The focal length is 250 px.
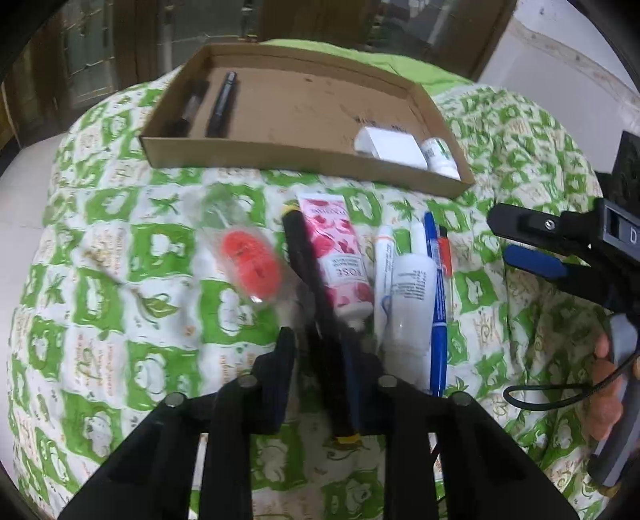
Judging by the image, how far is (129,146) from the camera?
15.0 cm

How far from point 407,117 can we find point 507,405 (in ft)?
1.13

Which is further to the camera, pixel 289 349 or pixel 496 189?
pixel 496 189

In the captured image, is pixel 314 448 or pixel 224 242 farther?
pixel 224 242

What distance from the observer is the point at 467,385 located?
0.14 m

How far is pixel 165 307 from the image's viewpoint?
0.11 metres

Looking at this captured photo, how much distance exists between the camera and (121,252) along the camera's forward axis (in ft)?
0.37

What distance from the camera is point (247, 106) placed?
198mm

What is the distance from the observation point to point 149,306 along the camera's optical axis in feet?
0.35

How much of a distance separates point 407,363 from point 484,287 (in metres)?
0.11

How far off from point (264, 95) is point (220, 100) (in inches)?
2.01

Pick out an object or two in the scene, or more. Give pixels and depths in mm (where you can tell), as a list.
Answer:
- white bottle [410,296]: 131 mm
- bedspread [100,280]
- thin white tube [385,260]: 154 mm
- red lighter [445,256]: 174 mm
- blue marker [437,304]
- black pen [310,280]: 135 mm

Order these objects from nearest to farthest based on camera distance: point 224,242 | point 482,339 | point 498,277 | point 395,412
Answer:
point 395,412, point 224,242, point 482,339, point 498,277

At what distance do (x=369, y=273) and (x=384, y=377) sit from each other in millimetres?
86

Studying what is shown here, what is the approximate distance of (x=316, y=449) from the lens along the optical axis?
3.92 inches

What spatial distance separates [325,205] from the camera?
172 mm

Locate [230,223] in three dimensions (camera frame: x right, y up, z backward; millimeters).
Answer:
(-55, 30, -147)

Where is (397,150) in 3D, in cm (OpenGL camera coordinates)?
(7.0, 10.5, -19.0)
